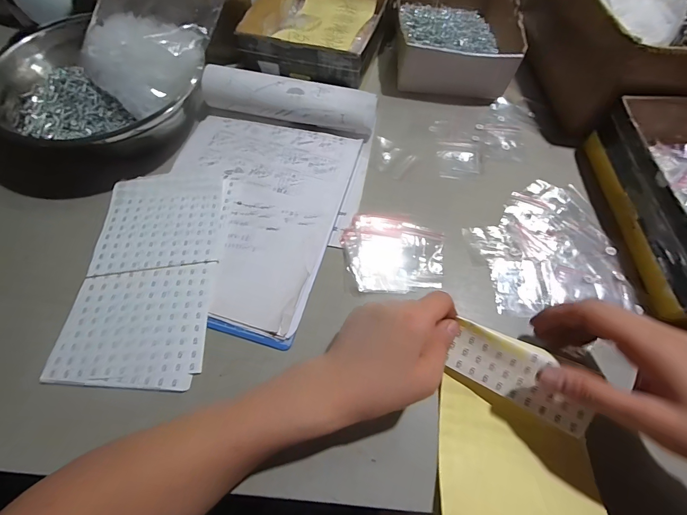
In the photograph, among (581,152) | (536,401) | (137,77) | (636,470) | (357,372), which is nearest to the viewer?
(357,372)

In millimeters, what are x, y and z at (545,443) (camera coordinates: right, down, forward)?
(169, 156, 282)

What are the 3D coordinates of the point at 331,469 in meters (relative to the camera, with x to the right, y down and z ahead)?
(-0.010, 0.170, 0.268)

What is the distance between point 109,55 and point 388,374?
45.2cm

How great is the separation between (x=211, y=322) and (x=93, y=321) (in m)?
0.109

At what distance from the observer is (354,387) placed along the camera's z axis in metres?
0.242

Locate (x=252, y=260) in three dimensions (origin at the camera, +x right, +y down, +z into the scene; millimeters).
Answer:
(-95, 3, 350)

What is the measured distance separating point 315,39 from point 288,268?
14.64 inches

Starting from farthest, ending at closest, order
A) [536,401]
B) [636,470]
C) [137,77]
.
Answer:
[137,77], [636,470], [536,401]

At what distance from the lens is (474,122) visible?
468mm

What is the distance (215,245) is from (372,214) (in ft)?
0.567

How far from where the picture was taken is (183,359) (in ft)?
0.994

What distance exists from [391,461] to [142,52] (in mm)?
495

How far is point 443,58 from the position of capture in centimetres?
46.3

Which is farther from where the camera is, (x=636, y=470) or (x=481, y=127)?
(x=481, y=127)

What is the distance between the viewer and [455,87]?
0.480 meters

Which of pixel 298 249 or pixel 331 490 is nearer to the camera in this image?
pixel 331 490

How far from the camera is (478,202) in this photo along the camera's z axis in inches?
15.96

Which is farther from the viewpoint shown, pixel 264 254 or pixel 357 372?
pixel 264 254

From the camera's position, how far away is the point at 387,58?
20.87 inches

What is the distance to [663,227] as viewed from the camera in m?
0.333

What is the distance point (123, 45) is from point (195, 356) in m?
0.359

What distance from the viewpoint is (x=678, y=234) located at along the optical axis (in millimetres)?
319
